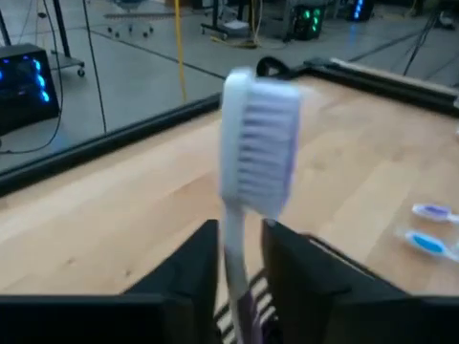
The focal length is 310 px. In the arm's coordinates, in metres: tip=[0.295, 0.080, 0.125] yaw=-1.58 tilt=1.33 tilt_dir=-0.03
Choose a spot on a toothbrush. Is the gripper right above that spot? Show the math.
Toothbrush: pixel (256, 143)
Spot straight below the gripper: (237, 228)
Gap right in the picture ~ 0.000 m
Gap up in the picture ~ -0.003 m
Picture right, in the arm's axes = (cos(yaw), sin(yaw)) = (cos(-1.58), sin(-1.58)) = (-0.009, -1.000)
Picture up, in the arm's axes = (-sin(yaw), cos(yaw)) = (1.000, -0.009)
Move = gap right * picture right + gap up * picture up = 0.000 * (-0.009, -1.000) + (-0.003) * (1.000, -0.009) = (-0.003, 0.000) m
Target = tip + move = (0.295, 0.080) + (-0.003, 0.000) = (0.292, 0.080) m
Distance to move = sqrt((-0.003)**2 + 0.000**2) = 0.003 m
Lined up (within 0.02 m)? 0.003 < 0.02, so yes
